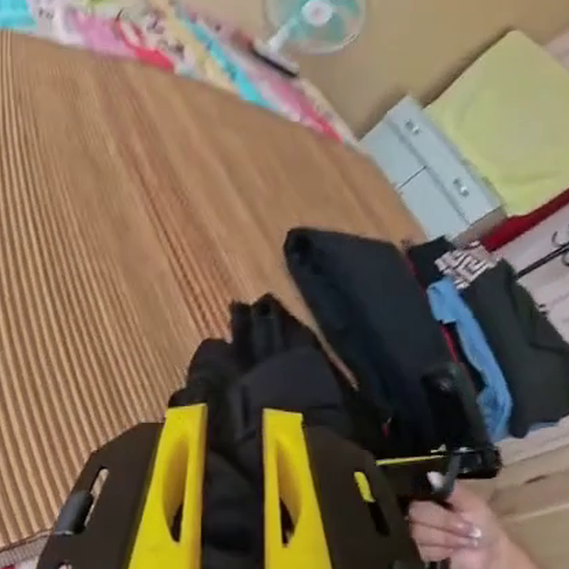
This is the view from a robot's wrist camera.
Depth-wise, the surface at (547, 268) or the surface at (41, 480): which comes first?
surface at (41, 480)
Give the depth of the surface at (127, 553) relative to the camera. Report lengths in centimeters. Leave out the unit.
5.9
Is the surface at (56, 330) at a shallower depth than the surface at (540, 164)? Write 1 for yes and 0 for no.
1
Let me check the distance from the surface at (540, 164) to the surface at (41, 480). Report lengths in centimeters. Leave out the unit.
239.0
Tell me the distance from the camera to the surface at (84, 386). Report lengths in centimeters. Leave out the unit.
27.0
Say the depth of the surface at (104, 395). Report lengths in centimeters. Leave out the unit.
27.7
Could you tell me how far apart the surface at (56, 330) and the surface at (84, 386) really are (centimeters)? Leave out the unit.
5.5
